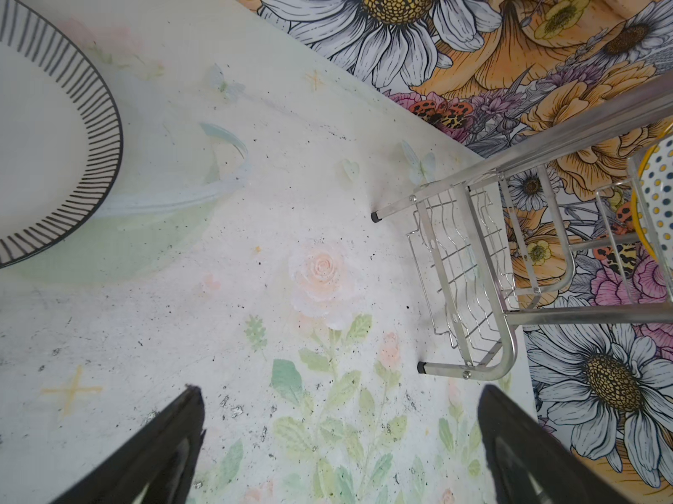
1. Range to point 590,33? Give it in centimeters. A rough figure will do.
43 centimeters.
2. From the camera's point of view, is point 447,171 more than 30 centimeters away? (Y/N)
Y.
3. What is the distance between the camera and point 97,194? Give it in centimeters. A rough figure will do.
22 centimeters.
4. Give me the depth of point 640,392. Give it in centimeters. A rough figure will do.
56 centimeters.
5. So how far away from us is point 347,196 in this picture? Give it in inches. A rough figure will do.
16 inches.
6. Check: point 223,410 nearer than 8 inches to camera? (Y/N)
N.
